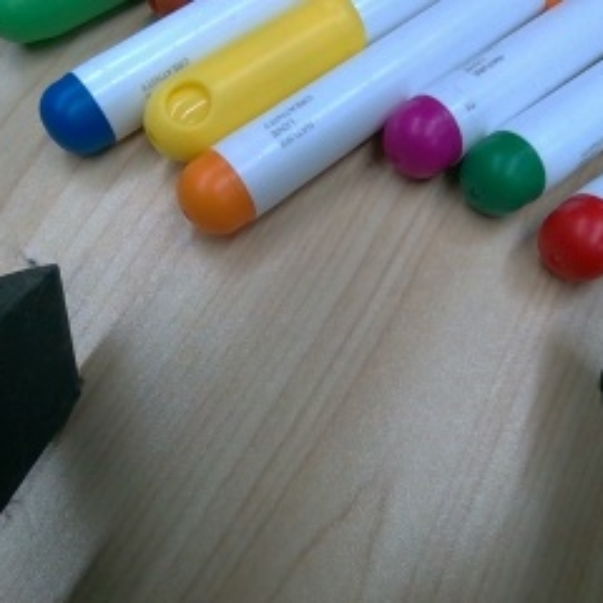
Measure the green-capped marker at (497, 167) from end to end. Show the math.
Real size ≈ 1.4 cm
Edge pixels: (483, 139), (517, 206)
Size in the image = √((517 − 483)² + (206 − 139)²) = 75 px
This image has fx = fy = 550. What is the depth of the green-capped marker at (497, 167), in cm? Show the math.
Distance = focal length × real size / size in the image = 550 × 1.4 / 75 = 10.3 cm
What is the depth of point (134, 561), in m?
0.084
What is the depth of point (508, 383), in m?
0.095
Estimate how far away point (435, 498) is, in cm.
8.8
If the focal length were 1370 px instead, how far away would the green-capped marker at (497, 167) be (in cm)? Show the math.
Distance = focal length × real size / size in the image = 1370 × 1.4 / 75 = 25.6 cm
